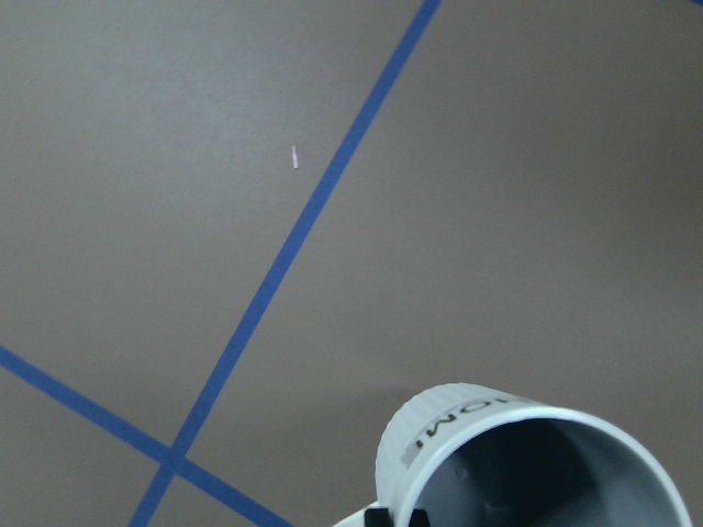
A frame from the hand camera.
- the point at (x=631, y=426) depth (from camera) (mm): 268
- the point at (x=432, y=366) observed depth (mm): 283
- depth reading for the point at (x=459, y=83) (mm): 310
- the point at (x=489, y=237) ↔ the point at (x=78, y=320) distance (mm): 249
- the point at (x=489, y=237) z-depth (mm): 292
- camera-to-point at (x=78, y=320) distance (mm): 306
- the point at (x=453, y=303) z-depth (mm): 288
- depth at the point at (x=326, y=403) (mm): 284
